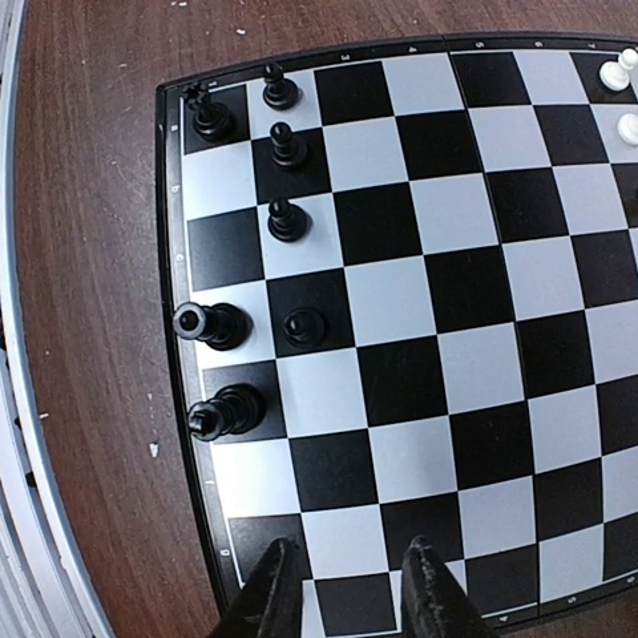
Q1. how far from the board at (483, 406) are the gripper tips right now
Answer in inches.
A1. 3.7 inches

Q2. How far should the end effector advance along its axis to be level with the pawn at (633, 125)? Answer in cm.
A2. 12.7 centimeters

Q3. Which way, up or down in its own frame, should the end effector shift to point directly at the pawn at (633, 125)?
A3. up

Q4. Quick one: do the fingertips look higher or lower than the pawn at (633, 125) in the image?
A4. lower

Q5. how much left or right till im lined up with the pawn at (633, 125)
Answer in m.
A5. 0.133 meters to the right

